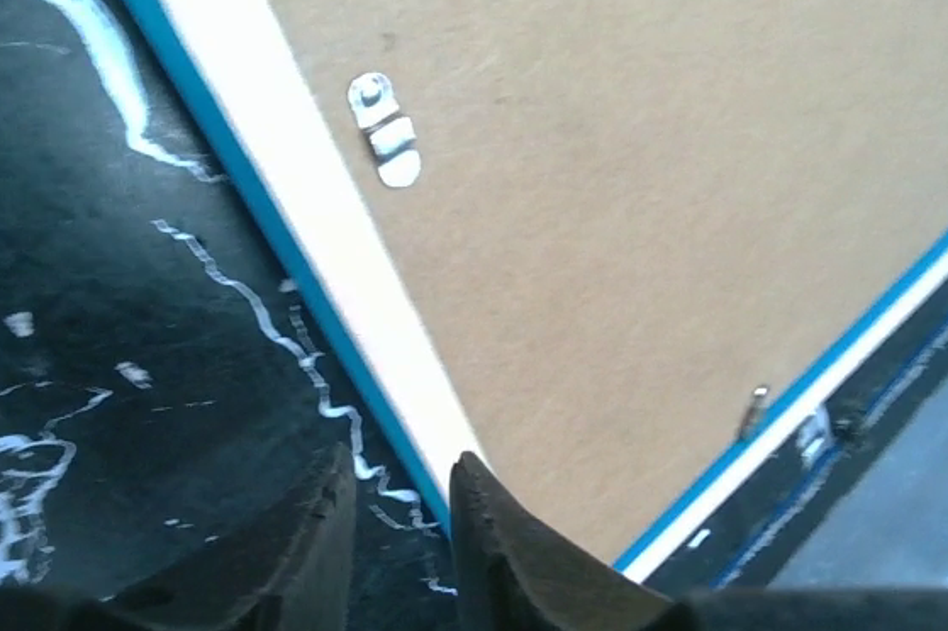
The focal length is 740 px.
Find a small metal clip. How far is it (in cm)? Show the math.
Pixel: (380, 119)
Endpoints: (363, 75), (411, 184)
Size in the image = √((411 - 363)² + (184 - 75)²) = 119 px
Physical size ≈ 2.4 cm
Distance = focal length × physical size / size in the image = 740 × 2.4 / 119 = 14.9 cm
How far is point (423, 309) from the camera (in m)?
0.17
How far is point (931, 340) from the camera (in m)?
0.39
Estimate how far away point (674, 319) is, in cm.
22.5
